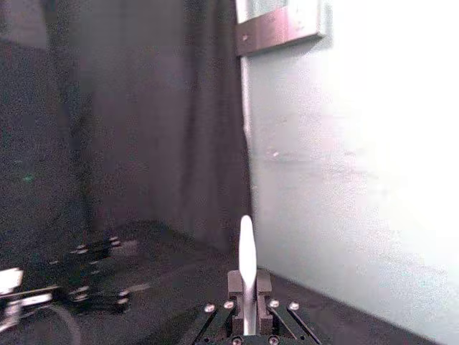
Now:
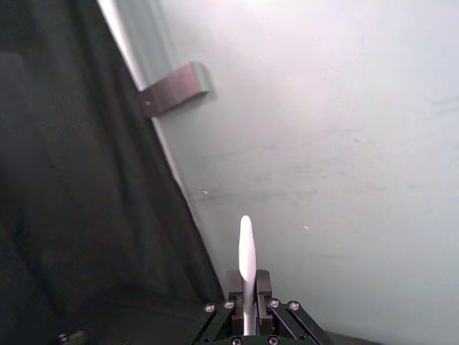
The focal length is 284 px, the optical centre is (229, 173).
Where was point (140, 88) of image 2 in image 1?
[241, 20]
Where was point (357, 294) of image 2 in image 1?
[428, 316]
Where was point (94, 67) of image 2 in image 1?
out of view
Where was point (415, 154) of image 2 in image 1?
out of view
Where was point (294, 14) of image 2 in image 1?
out of view
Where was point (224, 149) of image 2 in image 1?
[317, 108]
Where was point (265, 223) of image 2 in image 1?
[337, 205]
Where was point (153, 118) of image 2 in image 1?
[243, 58]
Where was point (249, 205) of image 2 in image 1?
[322, 178]
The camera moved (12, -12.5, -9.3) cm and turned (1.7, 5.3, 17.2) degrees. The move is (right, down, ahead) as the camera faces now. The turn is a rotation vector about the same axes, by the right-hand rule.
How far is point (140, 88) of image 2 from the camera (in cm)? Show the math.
In image 1: (241, 20)
Lens distortion: small
Corrected for the turn = (241, 20) rotated by (-1.7, -5.3, -17.2) degrees = (171, 37)
Parallax in y = 37 - 88 = -51 px
Pixels from centre = 37 - 173 = -136 px
Depth = (focal length * move down - pixels from centre * move ahead) / parallax = (284 * (-12.5) - (-136) * (-9.3)) / (-51) = (-3550 - 1264.8) / (-51) = -4814.8 / (-51) = 94.4 cm
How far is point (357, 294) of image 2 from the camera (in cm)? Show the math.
In image 1: (428, 316)
Lens distortion: small
Corrected for the turn = (428, 316) rotated by (-1.7, -5.3, -17.2) degrees = (425, 259)
Parallax in x = 425 - 357 = 68 px
Pixels from centre = 425 - 229 = 196 px
Depth = (focal length * move right - pixels from centre * move ahead) / parallax = (284 * 12 - 196 * (-9.3)) / 68 = (3408 - (-1822.8)) / 68 = 5230.8 / 68 = 76.9 cm
